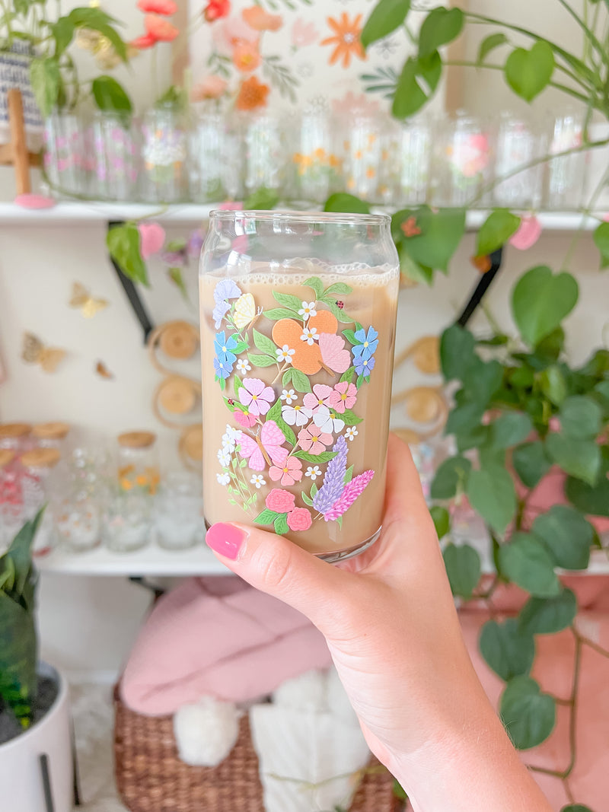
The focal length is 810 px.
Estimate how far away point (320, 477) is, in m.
0.319
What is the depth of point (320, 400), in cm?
31.2
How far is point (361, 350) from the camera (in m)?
0.314
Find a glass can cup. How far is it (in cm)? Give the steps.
Position in the image: (297, 374)
Opposite edges: (294, 214), (304, 547)
Span in pixels = sqrt((304 - 294)^2 + (547 - 214)^2) = 333 px
True span ≈ 13.0 cm
Distance from the camera = focal length * true span / span in pixels = 810 * 13.0 / 333 = 31.6 cm
